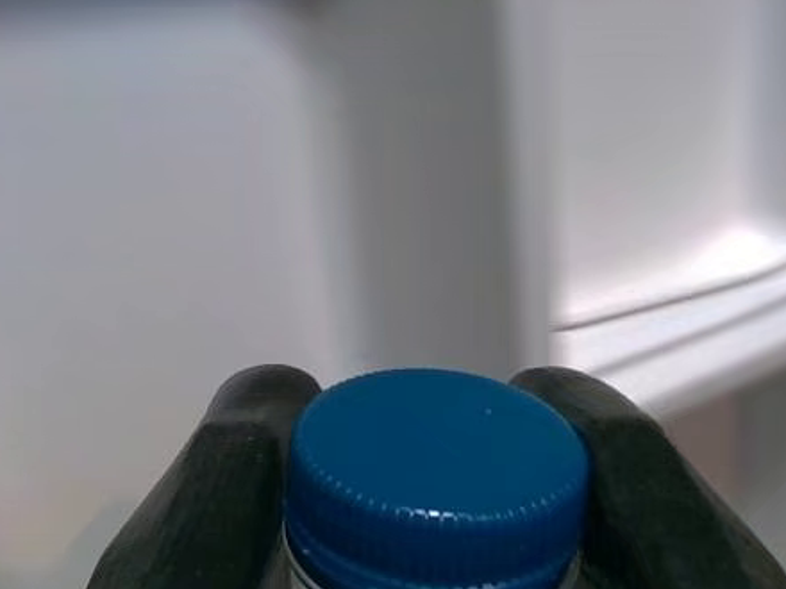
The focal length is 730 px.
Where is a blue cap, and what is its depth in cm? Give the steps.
Position in the image: (438, 491)
Opposite edges: (289, 483), (582, 515)
Span in pixels = √((582 - 289)² + (515 - 483)²) = 295 px
Physical span ≈ 2.7 cm
Distance = focal length · physical span / span in pixels = 730 · 2.7 / 295 = 6.7 cm
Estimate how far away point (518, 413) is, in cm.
7.6
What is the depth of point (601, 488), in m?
0.07
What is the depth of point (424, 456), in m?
0.07
